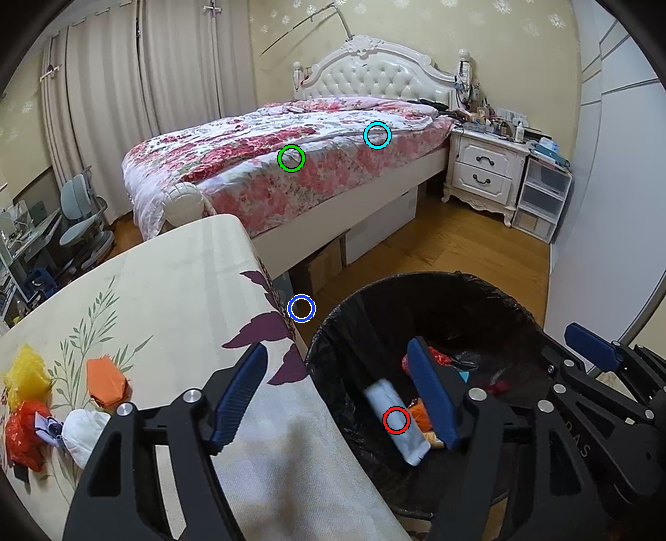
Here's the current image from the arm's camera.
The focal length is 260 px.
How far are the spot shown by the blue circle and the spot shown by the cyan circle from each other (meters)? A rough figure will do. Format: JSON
{"result_m": 0.77}

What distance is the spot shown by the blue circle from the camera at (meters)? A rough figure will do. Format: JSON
{"result_m": 1.03}

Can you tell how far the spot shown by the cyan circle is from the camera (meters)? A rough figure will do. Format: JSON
{"result_m": 0.89}

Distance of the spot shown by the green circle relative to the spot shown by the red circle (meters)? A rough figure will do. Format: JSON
{"result_m": 0.66}

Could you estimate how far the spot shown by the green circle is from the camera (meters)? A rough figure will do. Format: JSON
{"result_m": 0.65}

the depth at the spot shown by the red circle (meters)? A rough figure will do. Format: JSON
{"result_m": 0.24}

